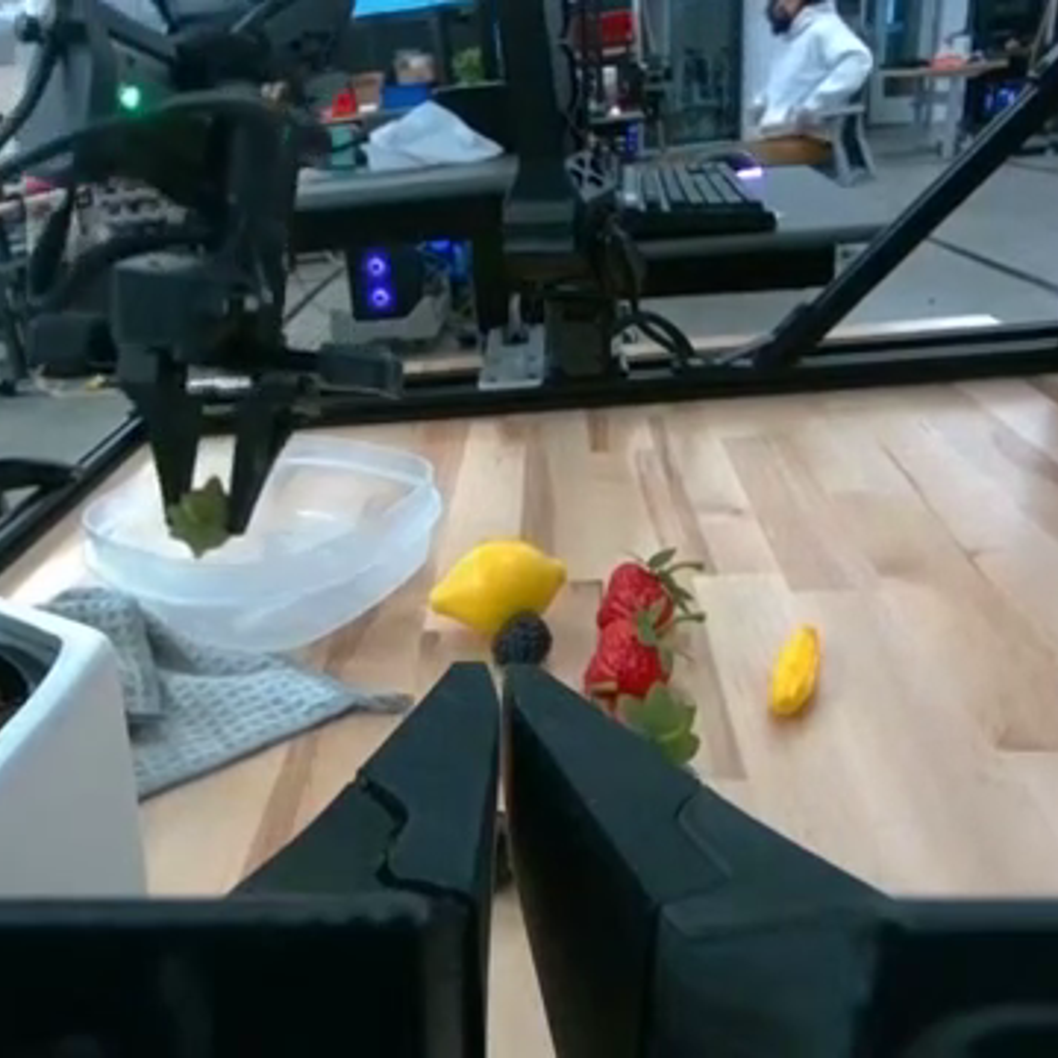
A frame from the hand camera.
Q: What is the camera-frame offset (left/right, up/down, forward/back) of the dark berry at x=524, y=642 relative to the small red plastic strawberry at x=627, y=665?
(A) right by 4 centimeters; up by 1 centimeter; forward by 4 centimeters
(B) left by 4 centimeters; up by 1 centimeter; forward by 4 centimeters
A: B
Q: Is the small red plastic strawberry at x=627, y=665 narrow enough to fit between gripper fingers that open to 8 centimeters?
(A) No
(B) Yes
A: B
